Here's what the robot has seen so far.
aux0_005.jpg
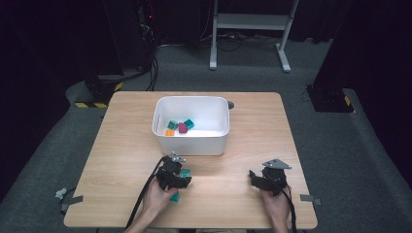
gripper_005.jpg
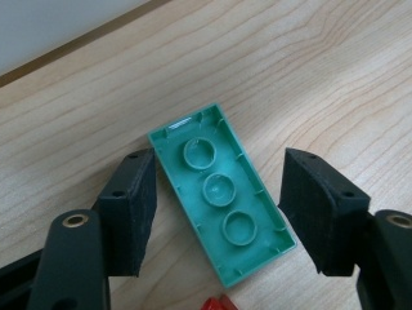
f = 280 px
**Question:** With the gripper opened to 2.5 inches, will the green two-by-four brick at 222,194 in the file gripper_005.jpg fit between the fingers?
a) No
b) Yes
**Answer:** b

